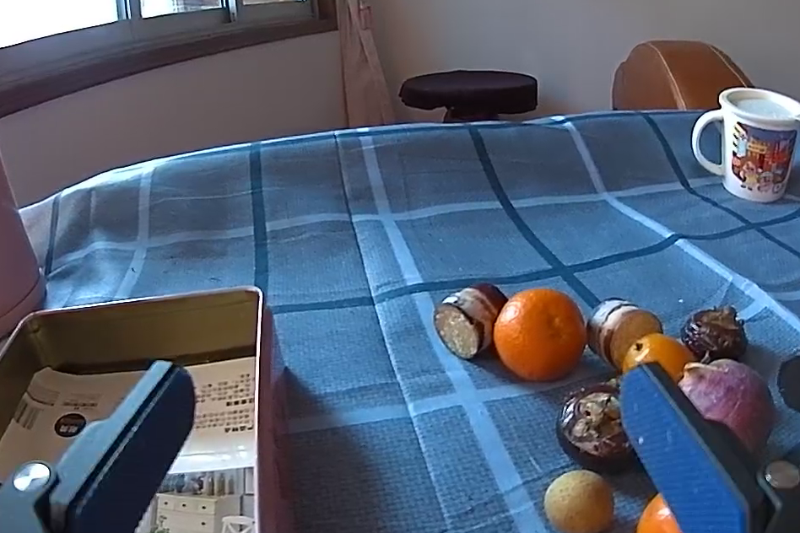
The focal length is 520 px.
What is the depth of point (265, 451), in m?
0.164
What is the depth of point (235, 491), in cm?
18.8
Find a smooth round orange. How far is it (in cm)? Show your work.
Pixel: (539, 336)
Edges: (539, 288), (539, 380)
Apparent size = 380 - 288 = 92 px
True size ~ 4.5 cm
Depth = focal length * true size / apparent size = 520 * 4.5 / 92 = 25.4 cm
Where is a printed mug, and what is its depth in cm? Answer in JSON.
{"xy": [759, 131], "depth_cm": 40.2}
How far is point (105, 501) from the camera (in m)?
0.067
